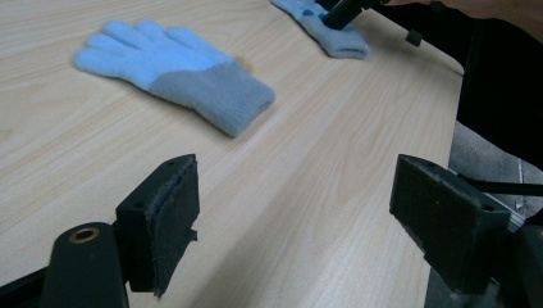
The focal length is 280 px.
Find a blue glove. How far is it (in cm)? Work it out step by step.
Position in the image: (173, 71)
Edge pixels: (98, 33), (266, 108)
Apparent span = sqrt((266 - 98)^2 + (108 - 33)^2) = 184 px
Physical span ≈ 13.5 cm
Distance from the camera = focal length * physical span / apparent span = 280 * 13.5 / 184 = 20.5 cm
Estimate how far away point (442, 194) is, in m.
0.075
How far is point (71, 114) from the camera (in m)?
0.162
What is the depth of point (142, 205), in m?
0.065
